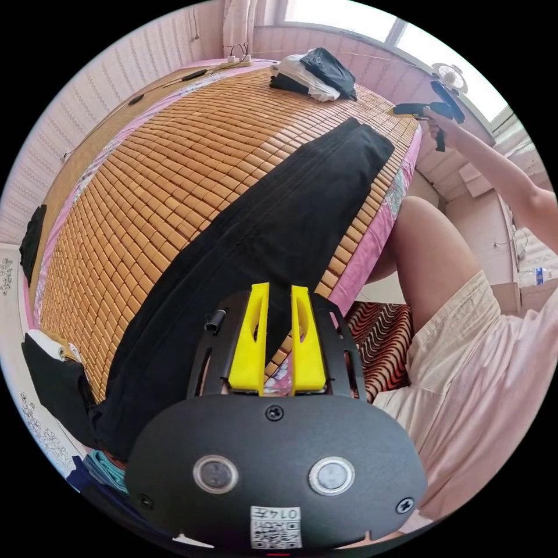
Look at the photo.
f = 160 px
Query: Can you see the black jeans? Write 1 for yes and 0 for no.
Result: 1
